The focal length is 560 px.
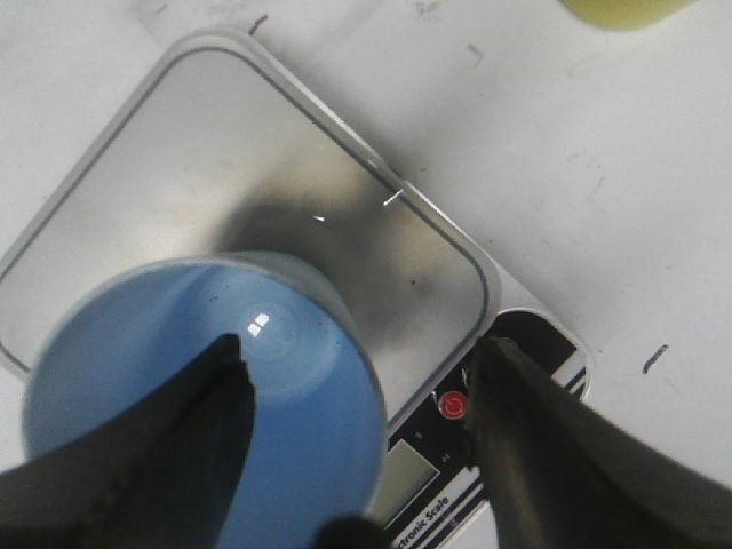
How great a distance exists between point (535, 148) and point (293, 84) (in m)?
0.101

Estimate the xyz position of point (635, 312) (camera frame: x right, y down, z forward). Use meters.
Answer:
(0.111, 0.026, 0.233)

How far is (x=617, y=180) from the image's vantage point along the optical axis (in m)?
0.228

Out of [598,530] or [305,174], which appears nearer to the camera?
[598,530]

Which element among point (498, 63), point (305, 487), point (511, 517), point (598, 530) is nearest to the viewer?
point (598, 530)

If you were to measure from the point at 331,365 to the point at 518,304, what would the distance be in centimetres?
7.5

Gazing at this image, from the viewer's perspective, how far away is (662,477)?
73 millimetres

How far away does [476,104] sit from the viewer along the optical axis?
225 mm

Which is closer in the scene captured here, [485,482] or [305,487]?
[485,482]

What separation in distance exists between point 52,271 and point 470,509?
18.1cm

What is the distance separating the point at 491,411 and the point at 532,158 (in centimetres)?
13.8

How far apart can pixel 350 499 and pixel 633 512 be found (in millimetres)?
78

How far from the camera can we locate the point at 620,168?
22.7 cm

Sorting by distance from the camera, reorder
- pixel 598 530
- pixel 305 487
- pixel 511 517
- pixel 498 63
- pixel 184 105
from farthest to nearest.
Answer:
pixel 498 63
pixel 184 105
pixel 305 487
pixel 511 517
pixel 598 530

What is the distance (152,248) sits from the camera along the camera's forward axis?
0.640ft

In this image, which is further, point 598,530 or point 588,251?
point 588,251

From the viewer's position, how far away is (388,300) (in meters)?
0.198

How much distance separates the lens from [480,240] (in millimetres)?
230

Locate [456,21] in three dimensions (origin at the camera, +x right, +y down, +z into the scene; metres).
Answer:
(0.035, -0.089, 0.221)

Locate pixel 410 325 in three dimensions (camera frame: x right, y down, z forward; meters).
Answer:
(0.015, 0.027, 0.200)

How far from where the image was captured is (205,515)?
3.90 inches

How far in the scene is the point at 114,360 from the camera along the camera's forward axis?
146mm

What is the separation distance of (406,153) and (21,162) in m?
0.153
